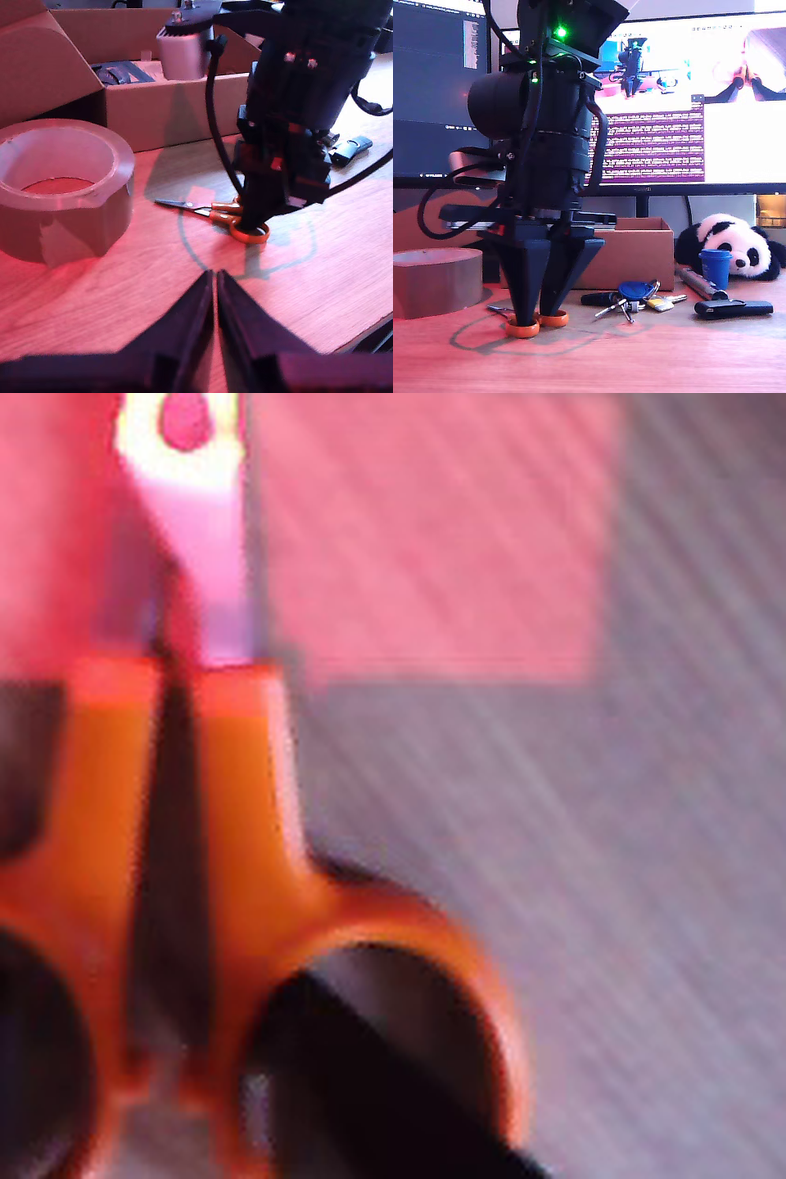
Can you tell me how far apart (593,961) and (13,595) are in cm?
5.3

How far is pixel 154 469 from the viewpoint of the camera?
0.387ft

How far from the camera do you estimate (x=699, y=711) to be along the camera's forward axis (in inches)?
5.18

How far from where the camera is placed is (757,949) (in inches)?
5.43

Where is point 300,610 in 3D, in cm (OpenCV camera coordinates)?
(-0.7, -1.3, 12.7)

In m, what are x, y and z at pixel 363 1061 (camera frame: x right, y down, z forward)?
(-0.002, 0.018, 0.114)

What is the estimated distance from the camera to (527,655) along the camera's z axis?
130mm

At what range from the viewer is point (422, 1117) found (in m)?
0.107

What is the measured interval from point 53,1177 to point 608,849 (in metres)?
0.049

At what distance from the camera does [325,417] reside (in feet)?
0.403

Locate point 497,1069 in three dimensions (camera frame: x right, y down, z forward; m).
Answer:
(0.008, 0.021, 0.134)

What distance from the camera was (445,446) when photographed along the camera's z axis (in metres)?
0.124

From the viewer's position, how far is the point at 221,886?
0.127 meters

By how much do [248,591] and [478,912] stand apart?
0.032 metres

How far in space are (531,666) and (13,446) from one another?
4.2 centimetres

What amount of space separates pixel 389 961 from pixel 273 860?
0.052ft

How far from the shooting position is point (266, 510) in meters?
0.125
